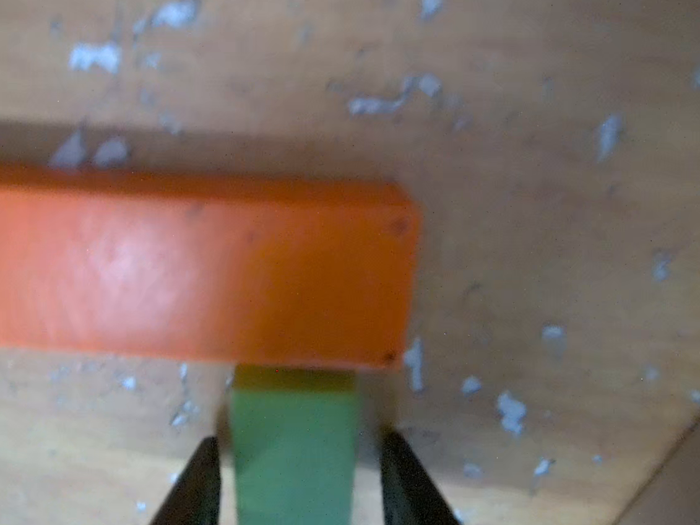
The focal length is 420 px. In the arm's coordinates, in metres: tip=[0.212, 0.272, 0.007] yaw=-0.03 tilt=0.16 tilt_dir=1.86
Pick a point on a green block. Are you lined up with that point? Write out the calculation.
Green block: at (291, 497)
Where the gripper would land: (294, 458)
Offset right in the picture ≈ 0.000 m
Offset up in the picture ≈ -0.001 m
Picture right, in the arm's axes = (cos(yaw), sin(yaw)) = (cos(-0.03), sin(-0.03)) = (1.000, -0.030)
Picture up, in the arm's axes = (-sin(yaw), cos(yaw)) = (0.030, 1.000)
Move = offset right × picture right + offset up × picture up = 0.000 × (1.000, -0.030) + (-0.001) × (0.030, 1.000) = (0.000, -0.001) m
New position = tip + move = (0.212, 0.272) + (0.000, -0.001) = (0.212, 0.271) m
Length of the move = √(0.000² + (-0.001)²) = 0.001 m
Lined up (within 0.02 m)? 0.001 < 0.02, so yes
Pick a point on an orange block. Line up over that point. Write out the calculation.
Orange block: at (140, 267)
Where the gripper would land: (294, 458)
Offset right in the picture ≈ -0.025 m
Offset up in the picture ≈ 0.049 m
Picture right, in the arm's axes = (cos(yaw), sin(yaw)) = (cos(-0.03), sin(-0.03)) = (1.000, -0.030)
Picture up, in the arm's axes = (-sin(yaw), cos(yaw)) = (0.030, 1.000)
Move = offset right × picture right + offset up × picture up = -0.025 × (1.000, -0.030) + 0.049 × (0.030, 1.000) = (-0.024, 0.050) m
New position = tip + move = (0.212, 0.272) + (-0.024, 0.050) = (0.188, 0.322) m
Length of the move = √((-0.024)² + 0.050²) = 0.055 m
Lined up already (within 0.02 m)? 0.055 ≥ 0.02, so no
